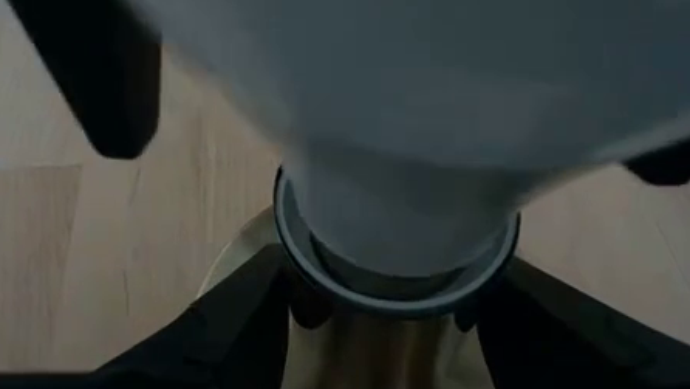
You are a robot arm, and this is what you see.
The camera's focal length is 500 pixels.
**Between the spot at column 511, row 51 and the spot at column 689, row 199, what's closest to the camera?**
spot at column 511, row 51

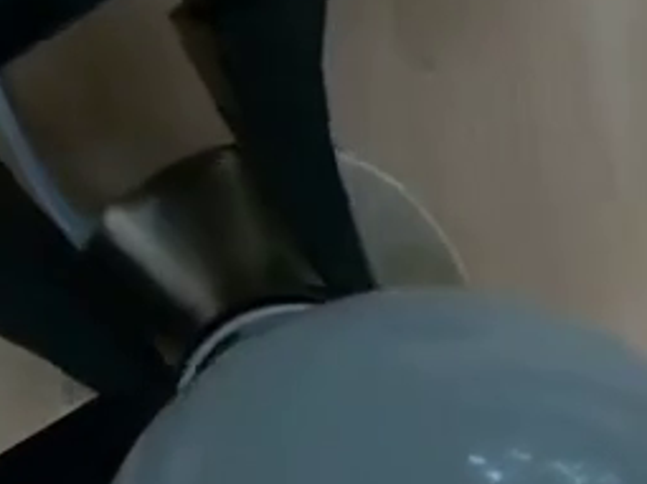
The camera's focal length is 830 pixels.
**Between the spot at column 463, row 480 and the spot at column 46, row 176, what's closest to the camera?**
spot at column 463, row 480

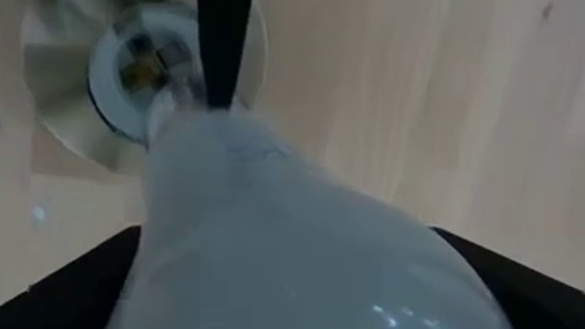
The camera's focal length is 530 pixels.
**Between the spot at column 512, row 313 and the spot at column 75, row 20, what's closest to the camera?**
spot at column 512, row 313

